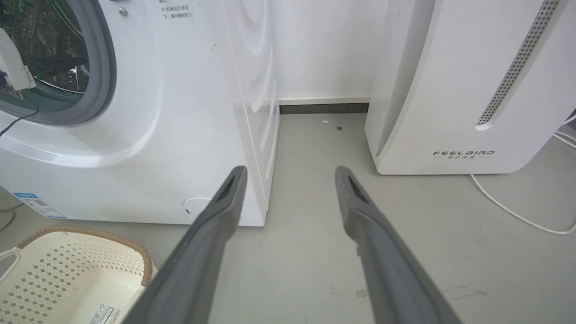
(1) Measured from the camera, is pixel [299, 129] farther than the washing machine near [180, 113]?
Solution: Yes
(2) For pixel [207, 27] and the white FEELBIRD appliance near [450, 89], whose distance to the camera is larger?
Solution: The white FEELBIRD appliance near [450, 89]
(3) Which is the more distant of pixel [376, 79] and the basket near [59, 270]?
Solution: Pixel [376, 79]
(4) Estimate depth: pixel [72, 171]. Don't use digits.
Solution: Four hundred ten millimetres
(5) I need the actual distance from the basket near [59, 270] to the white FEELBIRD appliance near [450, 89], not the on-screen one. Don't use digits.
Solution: Eight hundred sixty-four millimetres
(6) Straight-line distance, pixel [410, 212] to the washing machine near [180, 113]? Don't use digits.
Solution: Five hundred fifty-six millimetres
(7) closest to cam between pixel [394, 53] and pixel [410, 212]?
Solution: Pixel [394, 53]
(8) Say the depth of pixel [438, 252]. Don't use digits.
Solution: Four hundred seventy-six millimetres
